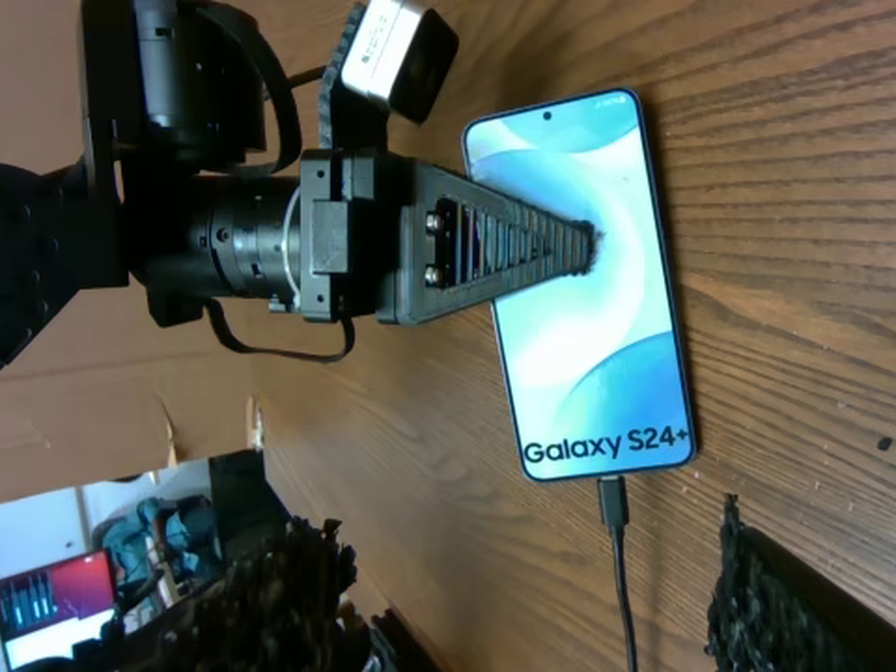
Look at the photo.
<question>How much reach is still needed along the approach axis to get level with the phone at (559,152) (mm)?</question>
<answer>187 millimetres</answer>
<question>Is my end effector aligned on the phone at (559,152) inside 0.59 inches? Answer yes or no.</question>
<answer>No</answer>
